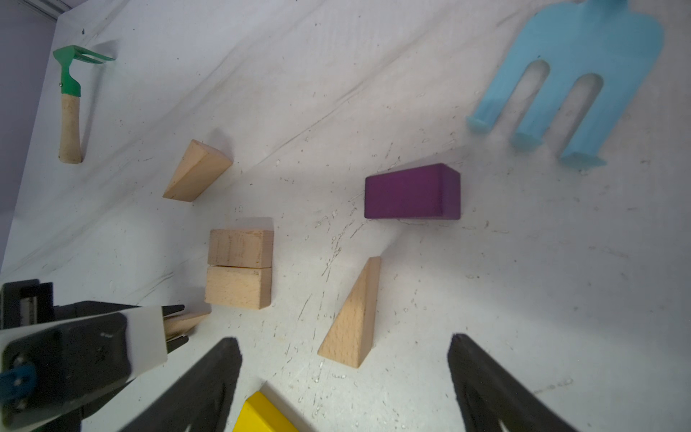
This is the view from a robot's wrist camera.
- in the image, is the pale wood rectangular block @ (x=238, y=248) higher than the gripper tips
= yes
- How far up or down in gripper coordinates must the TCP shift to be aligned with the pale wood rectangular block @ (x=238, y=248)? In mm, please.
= down by 29
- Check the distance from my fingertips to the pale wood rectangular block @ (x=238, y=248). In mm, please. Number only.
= 142
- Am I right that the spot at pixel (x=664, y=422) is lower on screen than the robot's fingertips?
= yes
